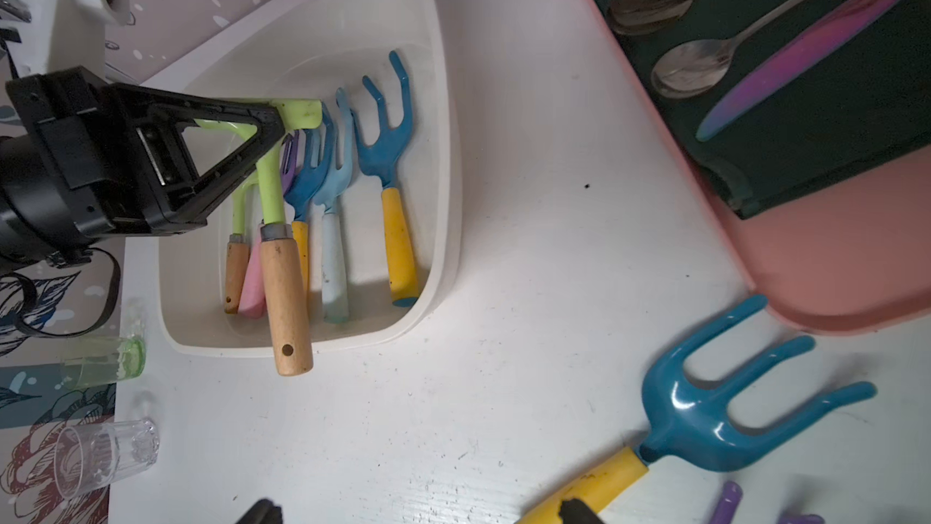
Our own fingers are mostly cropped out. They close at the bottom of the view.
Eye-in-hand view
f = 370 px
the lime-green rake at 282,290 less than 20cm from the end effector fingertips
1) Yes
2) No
1
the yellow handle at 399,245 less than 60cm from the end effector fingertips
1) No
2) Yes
2
